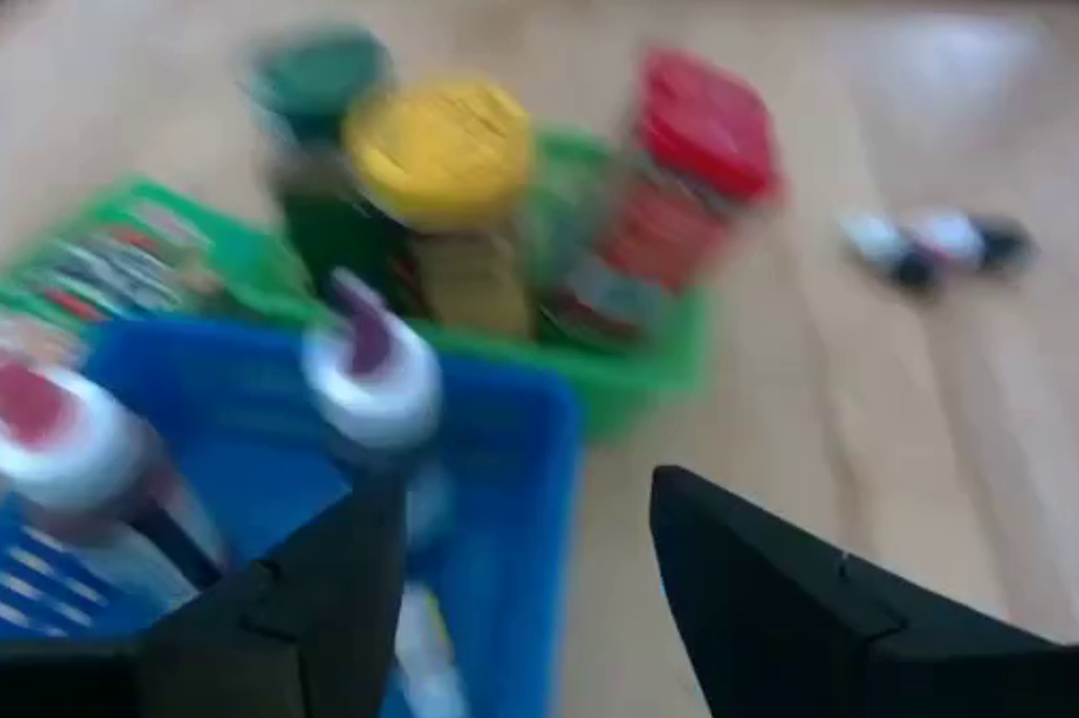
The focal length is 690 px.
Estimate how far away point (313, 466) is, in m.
0.250
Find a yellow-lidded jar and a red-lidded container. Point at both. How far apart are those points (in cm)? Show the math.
Yellow-lidded jar: at (439, 135), depth ≈ 18.4 cm
Red-lidded container: at (695, 172), depth ≈ 19.6 cm
Difference in the image plane ≈ 7.3 cm
Depth difference = 19.6 − 18.4 = 1.2 cm
Total distance = √(difference in the image plane² + depth difference²) = √(7.3² + 1.2²) = 7.4 cm
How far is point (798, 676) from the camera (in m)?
0.068
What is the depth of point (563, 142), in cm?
26.5
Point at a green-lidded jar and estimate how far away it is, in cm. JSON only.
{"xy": [319, 67], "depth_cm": 20.5}
